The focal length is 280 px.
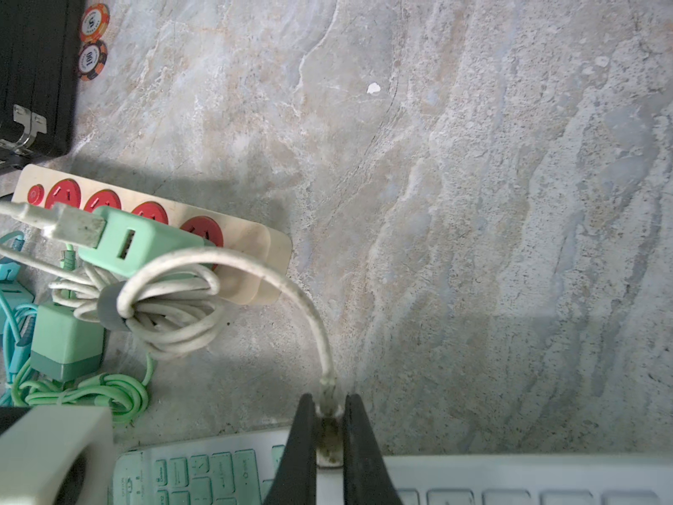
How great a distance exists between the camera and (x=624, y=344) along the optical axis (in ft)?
0.456

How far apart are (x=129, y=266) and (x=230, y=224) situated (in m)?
0.059

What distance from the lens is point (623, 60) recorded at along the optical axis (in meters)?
0.158

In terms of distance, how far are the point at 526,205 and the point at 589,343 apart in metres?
0.070

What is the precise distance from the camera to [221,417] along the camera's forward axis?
7.22 inches

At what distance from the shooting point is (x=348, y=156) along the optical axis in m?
0.190

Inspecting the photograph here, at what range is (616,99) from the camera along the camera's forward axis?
15.6cm

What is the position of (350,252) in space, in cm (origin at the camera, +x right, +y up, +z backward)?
(0.9, 0.0, -17.9)

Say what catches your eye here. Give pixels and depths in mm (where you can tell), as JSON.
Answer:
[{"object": "power strip", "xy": [262, 251]}, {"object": "plug", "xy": [329, 430], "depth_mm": 87}, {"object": "mint charger", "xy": [136, 245], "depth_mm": 121}, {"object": "white cable", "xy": [308, 308]}]

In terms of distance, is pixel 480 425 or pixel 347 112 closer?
pixel 480 425

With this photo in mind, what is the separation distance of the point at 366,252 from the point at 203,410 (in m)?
0.147

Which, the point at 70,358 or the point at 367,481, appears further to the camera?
the point at 70,358

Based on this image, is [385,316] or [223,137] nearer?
[385,316]

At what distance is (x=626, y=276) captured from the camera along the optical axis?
14.3 centimetres

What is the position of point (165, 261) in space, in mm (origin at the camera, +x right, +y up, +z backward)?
(-67, -3, -108)

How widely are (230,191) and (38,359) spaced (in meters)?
0.178

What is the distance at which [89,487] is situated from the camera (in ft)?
0.266

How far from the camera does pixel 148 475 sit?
0.185 m
